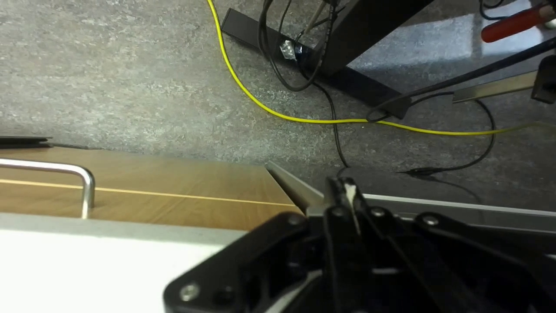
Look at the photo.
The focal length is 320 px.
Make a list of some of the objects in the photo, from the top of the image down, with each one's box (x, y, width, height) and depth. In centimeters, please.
- black metal stand: [221, 0, 211, 119]; 54.9 cm
- black cable: [258, 0, 78, 92]; 93.2 cm
- red handled tool: [481, 5, 75, 38]; 34.6 cm
- black cable: [400, 93, 96, 83]; 102.9 cm
- wooden drawer cabinet: [0, 148, 301, 82]; 33.7 cm

